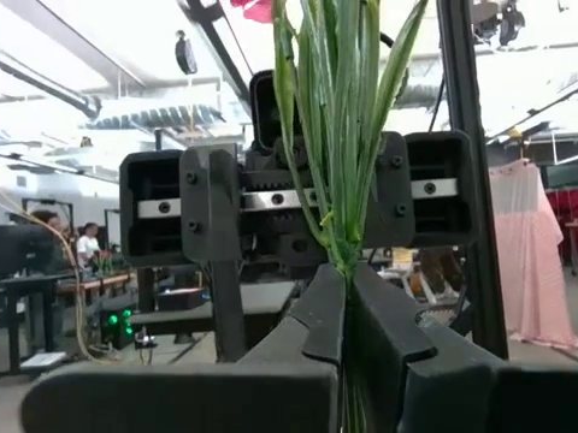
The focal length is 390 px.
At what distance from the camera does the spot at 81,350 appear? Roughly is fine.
Estimated at 4.07 meters.
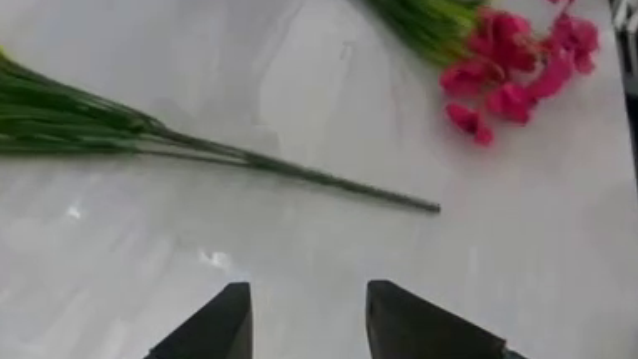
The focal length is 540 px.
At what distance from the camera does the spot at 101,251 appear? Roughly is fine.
Estimated at 0.25 meters.
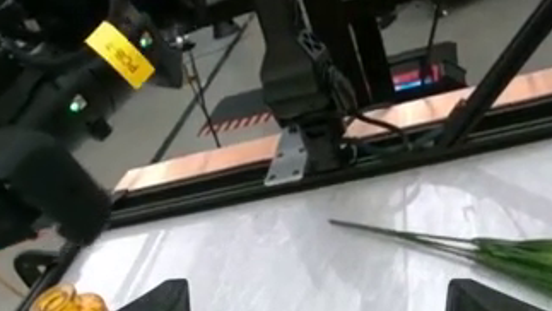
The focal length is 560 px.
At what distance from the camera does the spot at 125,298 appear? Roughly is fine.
Estimated at 0.63 meters.
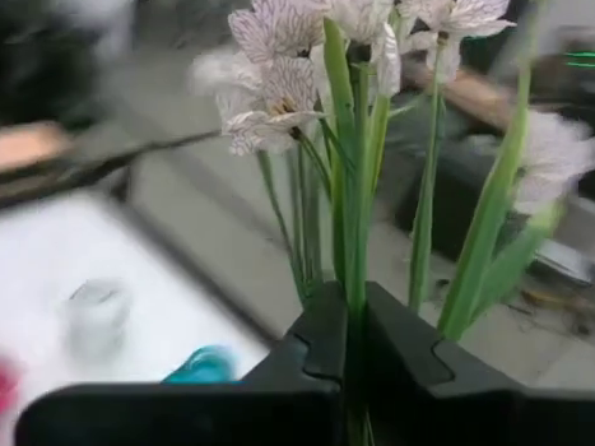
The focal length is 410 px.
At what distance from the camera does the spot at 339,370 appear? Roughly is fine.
Estimated at 0.06 meters.
